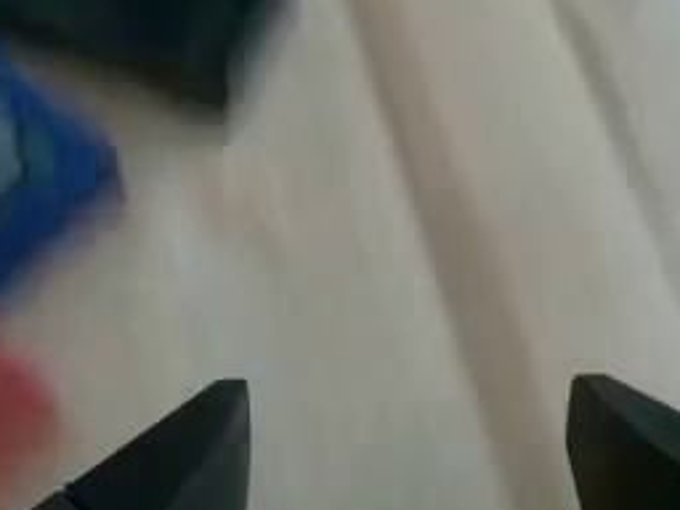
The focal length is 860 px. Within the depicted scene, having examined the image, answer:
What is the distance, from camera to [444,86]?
16.8 centimetres

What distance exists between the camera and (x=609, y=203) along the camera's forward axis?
0.162 metres

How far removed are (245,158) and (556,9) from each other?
0.239ft

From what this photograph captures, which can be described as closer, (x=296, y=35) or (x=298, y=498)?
(x=298, y=498)

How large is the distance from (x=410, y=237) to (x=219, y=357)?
0.040 metres

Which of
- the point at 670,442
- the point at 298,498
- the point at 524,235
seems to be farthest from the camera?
the point at 524,235

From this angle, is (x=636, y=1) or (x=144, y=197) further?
(x=636, y=1)

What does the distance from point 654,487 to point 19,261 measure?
98 millimetres

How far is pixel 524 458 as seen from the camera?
141 millimetres

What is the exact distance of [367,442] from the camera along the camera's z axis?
0.140 meters

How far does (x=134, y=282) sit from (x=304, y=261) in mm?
29

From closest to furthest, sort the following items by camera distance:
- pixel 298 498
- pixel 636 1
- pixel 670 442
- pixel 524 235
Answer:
pixel 670 442 < pixel 298 498 < pixel 524 235 < pixel 636 1

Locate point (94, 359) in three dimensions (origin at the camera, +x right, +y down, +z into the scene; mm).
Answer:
(-40, 17, 140)

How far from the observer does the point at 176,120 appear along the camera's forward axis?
0.159 m

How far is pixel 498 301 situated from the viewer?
152mm

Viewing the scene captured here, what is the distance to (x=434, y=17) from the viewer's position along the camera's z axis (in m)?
0.175

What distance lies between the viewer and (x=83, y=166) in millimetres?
140

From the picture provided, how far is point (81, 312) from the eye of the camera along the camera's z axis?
143mm

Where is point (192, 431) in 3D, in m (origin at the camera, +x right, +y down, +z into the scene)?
(-0.015, 0.018, 0.089)

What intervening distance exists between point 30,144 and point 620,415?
10.0 cm

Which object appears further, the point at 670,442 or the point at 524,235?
the point at 524,235

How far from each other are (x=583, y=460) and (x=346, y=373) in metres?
0.051

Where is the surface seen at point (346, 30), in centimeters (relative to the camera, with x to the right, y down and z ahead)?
(0.1, -4.4, 17.1)
